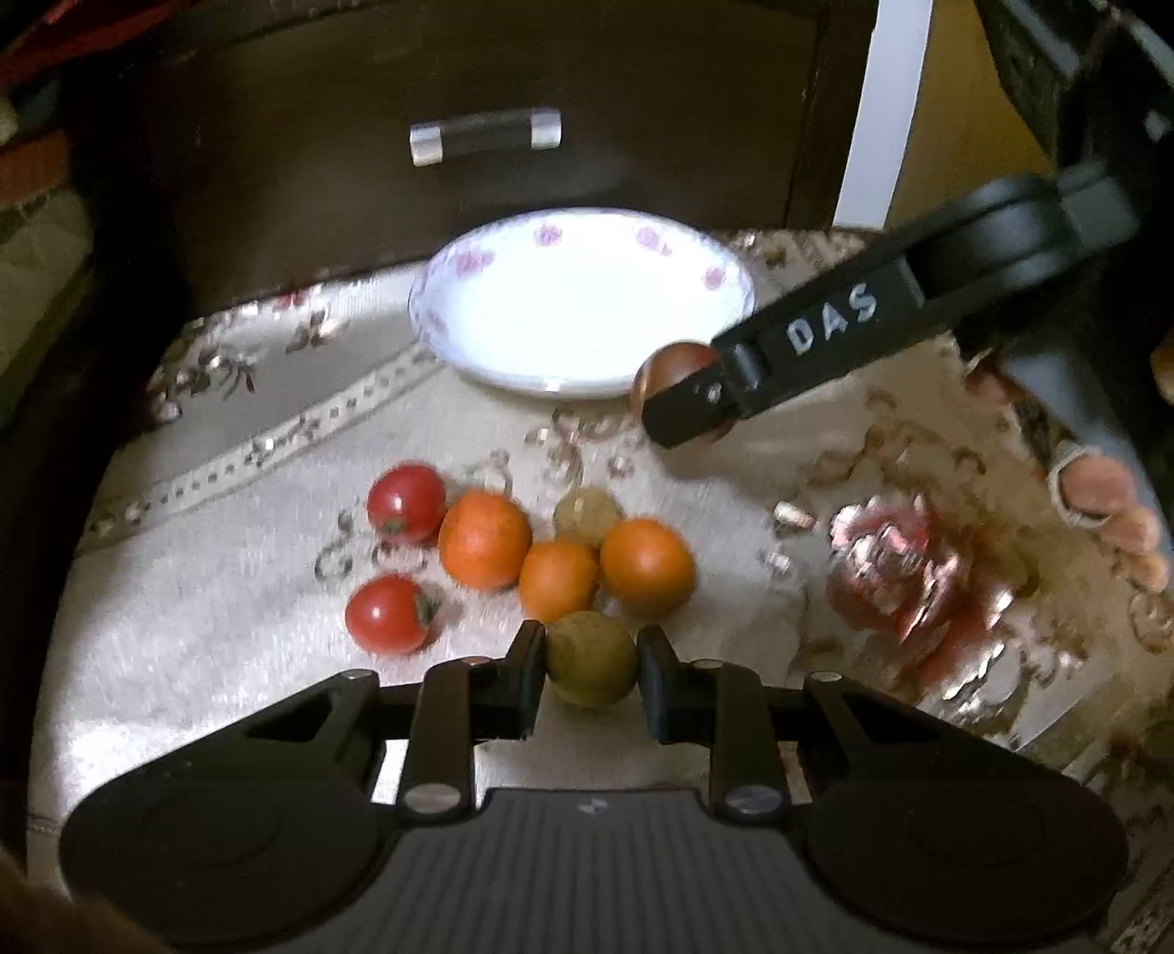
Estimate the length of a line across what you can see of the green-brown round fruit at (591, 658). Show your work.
True size ≈ 2.7 cm
Opposite edges: (588, 611), (596, 710)
Size in the image = √((596 - 588)² + (710 - 611)²) = 99 px
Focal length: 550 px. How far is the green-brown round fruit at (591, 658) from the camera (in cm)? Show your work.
Distance = focal length · true size / size in the image = 550 · 2.7 / 99 = 15.0 cm
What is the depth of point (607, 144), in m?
0.295
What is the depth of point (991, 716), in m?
0.154
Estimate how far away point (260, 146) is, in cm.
23.1
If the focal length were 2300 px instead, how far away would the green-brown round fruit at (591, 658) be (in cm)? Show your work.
Distance = focal length · true size / size in the image = 2300 · 2.7 / 99 = 62.7 cm
